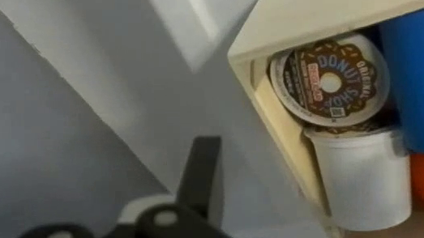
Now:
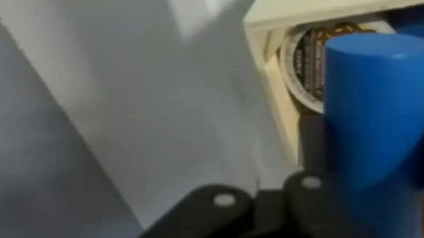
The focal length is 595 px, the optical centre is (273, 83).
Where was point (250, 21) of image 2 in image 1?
[232, 54]
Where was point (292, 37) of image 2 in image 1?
[278, 60]
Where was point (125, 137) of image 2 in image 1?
[171, 144]
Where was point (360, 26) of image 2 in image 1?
[338, 42]
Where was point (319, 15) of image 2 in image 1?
[292, 42]
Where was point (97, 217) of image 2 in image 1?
hidden
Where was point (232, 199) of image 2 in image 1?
on the gripper
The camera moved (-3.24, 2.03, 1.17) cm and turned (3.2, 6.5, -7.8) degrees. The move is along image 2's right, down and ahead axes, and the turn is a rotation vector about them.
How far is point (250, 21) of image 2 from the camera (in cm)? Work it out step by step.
In image 1: (232, 54)
Lens distortion: small
With the camera's turn undone = (232, 54) rotated by (-3.2, -6.5, 7.8) degrees = (166, 77)
Parallax in x = 166 - 250 = -84 px
Pixels from centre = 166 - 273 = -107 px
Depth = (focal length * move right - pixels from centre * move ahead) / parallax = (595 * (-3.24) - (-107) * 1.17) / (-84) = (-1927.8 - (-125.19)) / (-84) = -1802.61 / (-84) = 21.5 cm
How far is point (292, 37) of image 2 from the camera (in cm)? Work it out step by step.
In image 1: (278, 60)
Lens distortion: small
With the camera's turn undone = (278, 60) rotated by (-3.2, -6.5, 7.8) degrees = (211, 89)
Parallax in x = 211 - 292 = -81 px
Pixels from centre = 211 - 273 = -62 px
Depth = (focal length * move right - pixels from centre * move ahead) / parallax = (595 * (-3.24) - (-62) * 1.17) / (-81) = (-1927.8 - (-72.54)) / (-81) = -1855.26 / (-81) = 22.9 cm
